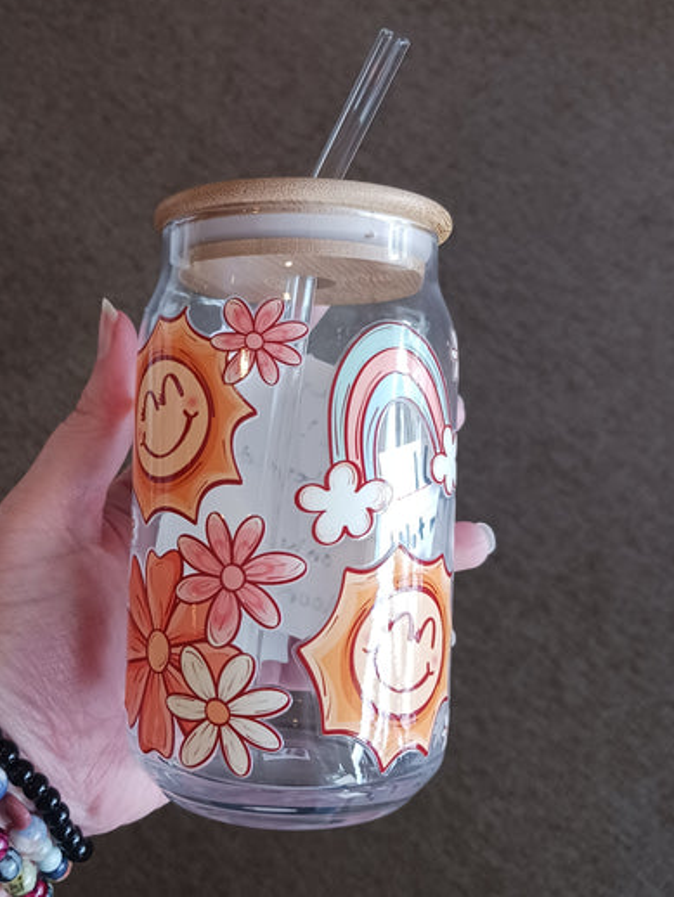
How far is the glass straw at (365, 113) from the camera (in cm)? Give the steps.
Edge pixels: (396, 34), (326, 179)
True size ≈ 4.0 cm
Size in pixels = √((396 - 326)² + (179 - 34)²) = 161 px
Focal length ≈ 1010 px
Distance = focal length × true size / size in pixels = 1010 × 4.0 / 161 = 25.1 cm
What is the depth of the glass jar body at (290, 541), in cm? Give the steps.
Edge pixels: (302, 177), (286, 828)
True size ≈ 14.6 cm
Size in pixels = √((302 - 286)² + (828 - 177)²) = 651 px
Distance = focal length × true size / size in pixels = 1010 × 14.6 / 651 = 22.7 cm
